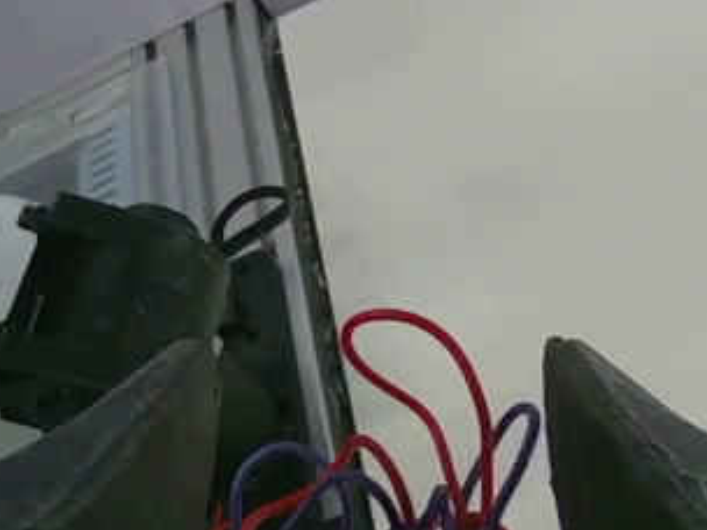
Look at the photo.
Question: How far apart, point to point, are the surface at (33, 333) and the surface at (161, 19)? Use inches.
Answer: roughly 14.4 in

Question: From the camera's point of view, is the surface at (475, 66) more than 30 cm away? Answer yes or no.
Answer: yes

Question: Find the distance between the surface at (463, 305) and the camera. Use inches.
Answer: roughly 17.5 in

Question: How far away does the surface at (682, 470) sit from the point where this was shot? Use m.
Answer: roughly 0.092 m

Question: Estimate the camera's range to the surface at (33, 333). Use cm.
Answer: roughly 33.0 cm

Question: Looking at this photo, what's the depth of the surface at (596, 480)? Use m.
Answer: roughly 0.110 m

